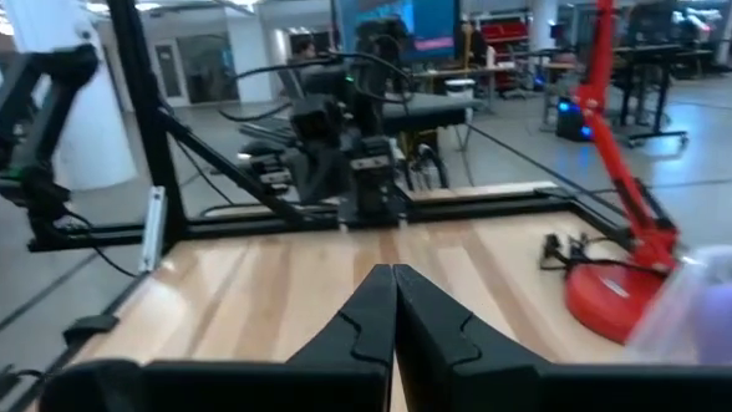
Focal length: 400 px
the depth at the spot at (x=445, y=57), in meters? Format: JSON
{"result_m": 0.98}
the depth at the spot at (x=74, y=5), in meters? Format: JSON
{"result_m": 3.29}
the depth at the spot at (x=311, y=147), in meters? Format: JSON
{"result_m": 0.51}
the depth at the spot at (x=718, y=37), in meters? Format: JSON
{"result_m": 4.93}
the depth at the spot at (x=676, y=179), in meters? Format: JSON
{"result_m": 3.15}
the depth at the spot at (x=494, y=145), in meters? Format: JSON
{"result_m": 4.41}
